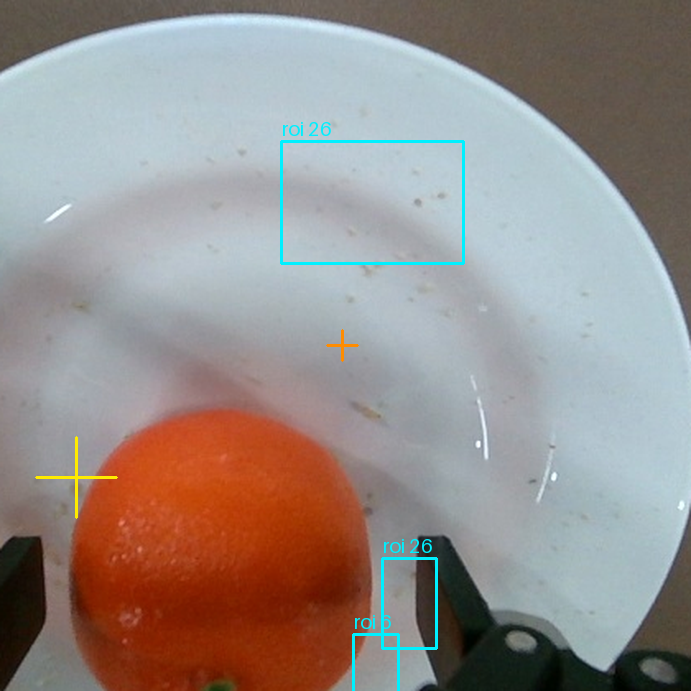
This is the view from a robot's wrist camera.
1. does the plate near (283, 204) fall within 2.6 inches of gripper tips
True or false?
false
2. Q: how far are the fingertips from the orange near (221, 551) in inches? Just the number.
1.3
